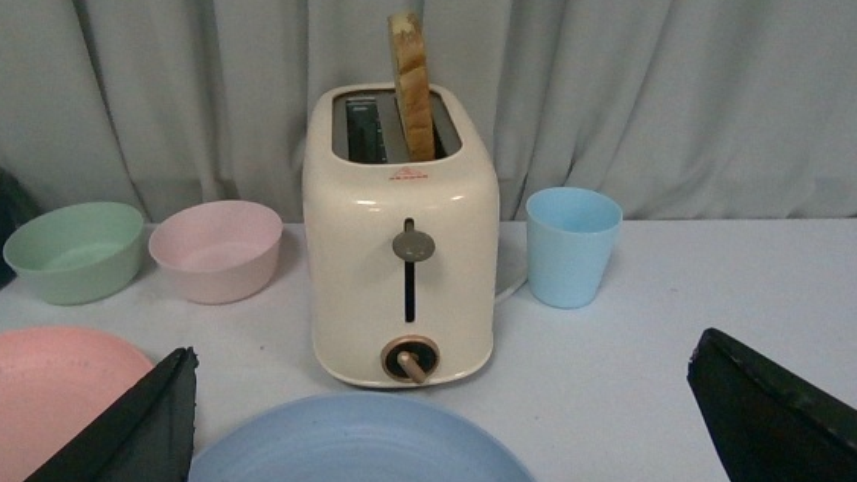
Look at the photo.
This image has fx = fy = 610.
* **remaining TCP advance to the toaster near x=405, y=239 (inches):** 8.5
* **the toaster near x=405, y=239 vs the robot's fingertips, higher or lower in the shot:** higher
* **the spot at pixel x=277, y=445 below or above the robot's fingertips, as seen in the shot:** below
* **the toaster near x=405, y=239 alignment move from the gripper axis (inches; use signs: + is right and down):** [0.4, 4.5]
